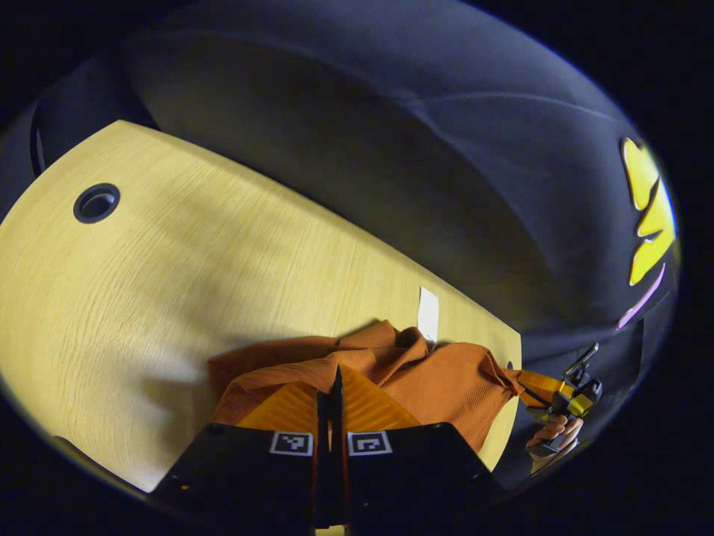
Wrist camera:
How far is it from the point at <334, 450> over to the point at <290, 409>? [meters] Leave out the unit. 0.033
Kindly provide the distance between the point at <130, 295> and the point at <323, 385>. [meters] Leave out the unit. 0.189
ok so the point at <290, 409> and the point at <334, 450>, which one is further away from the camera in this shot point at <290, 409>
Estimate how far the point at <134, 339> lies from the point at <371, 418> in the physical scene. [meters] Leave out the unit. 0.199
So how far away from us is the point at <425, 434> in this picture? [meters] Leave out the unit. 0.064
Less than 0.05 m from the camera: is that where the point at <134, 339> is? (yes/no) no
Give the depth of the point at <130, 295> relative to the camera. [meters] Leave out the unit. 0.137
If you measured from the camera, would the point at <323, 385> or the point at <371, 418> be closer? point at <371, 418>
